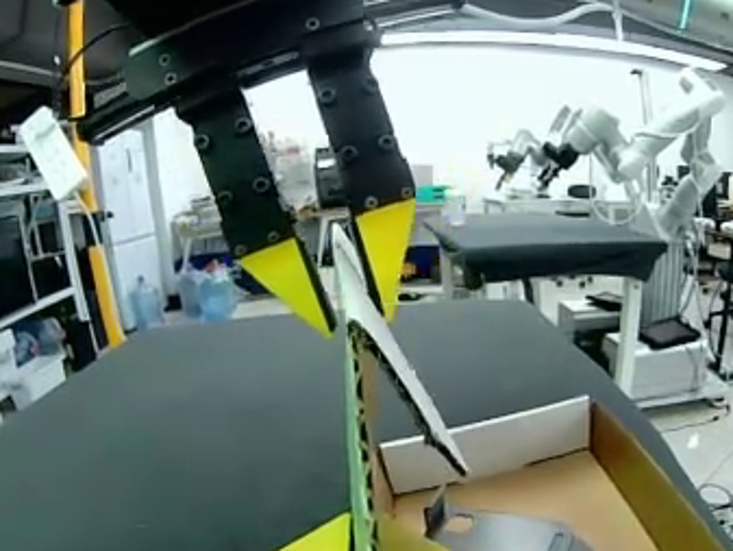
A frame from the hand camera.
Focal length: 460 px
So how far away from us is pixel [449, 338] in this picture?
It's roughly 54 centimeters from the lens.
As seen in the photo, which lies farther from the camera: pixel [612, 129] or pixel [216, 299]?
Pixel [216, 299] is farther.
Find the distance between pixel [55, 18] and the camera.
I'd estimate 282 centimeters.
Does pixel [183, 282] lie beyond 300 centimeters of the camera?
Yes.
